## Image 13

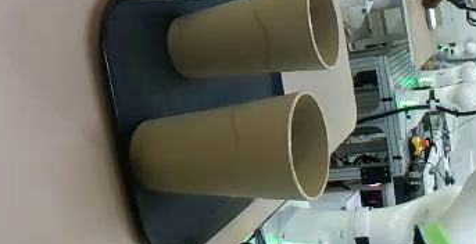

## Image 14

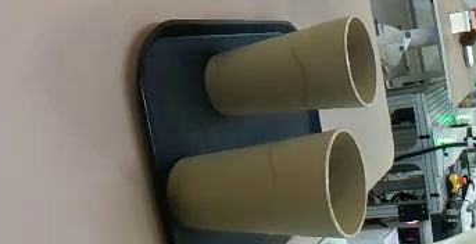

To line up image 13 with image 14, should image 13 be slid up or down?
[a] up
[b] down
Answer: b
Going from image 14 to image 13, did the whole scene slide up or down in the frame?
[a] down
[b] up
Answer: b
